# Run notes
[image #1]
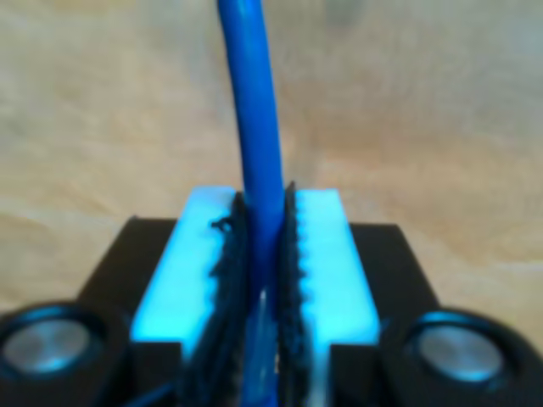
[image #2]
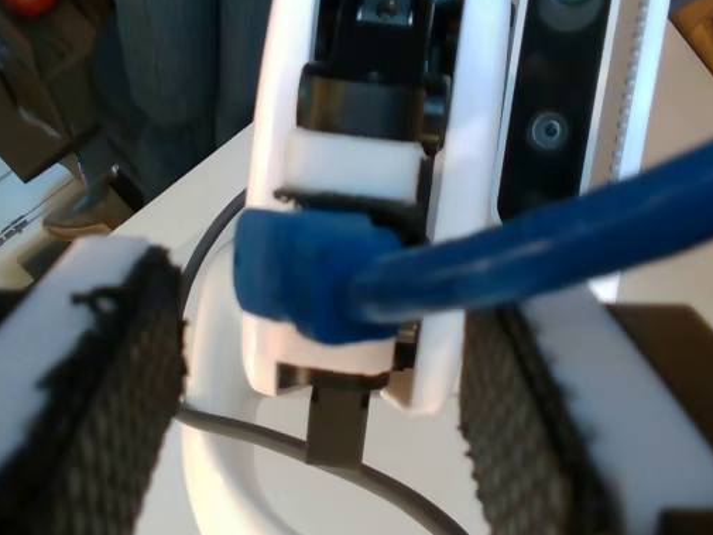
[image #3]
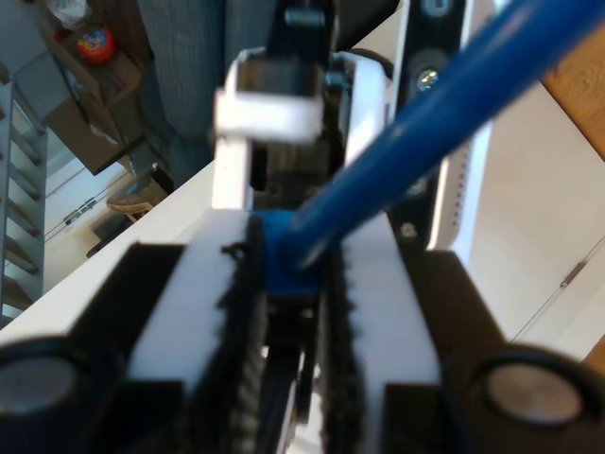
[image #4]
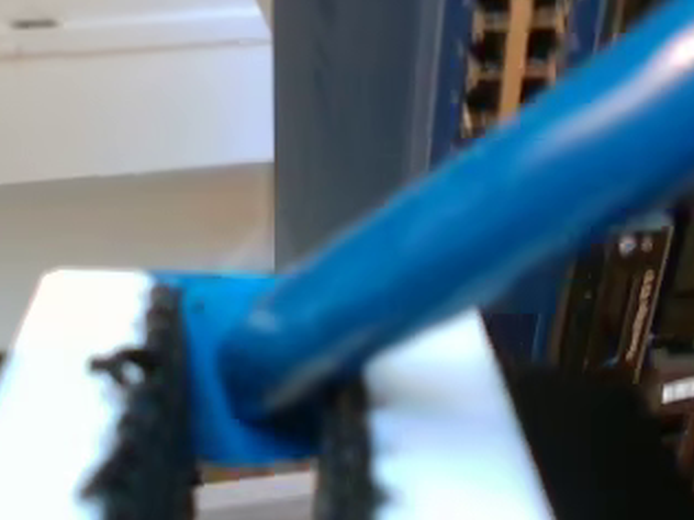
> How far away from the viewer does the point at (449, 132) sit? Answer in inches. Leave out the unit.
14.1
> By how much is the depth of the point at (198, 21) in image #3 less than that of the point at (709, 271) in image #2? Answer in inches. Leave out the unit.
10.8
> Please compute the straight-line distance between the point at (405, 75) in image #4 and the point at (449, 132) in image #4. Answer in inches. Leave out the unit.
1.0
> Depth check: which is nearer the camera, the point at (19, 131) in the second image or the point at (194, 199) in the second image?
point at (194, 199) in the second image
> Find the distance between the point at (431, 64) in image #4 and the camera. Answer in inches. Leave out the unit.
13.7
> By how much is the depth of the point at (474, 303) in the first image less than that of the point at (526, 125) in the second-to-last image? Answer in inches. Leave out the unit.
44.2
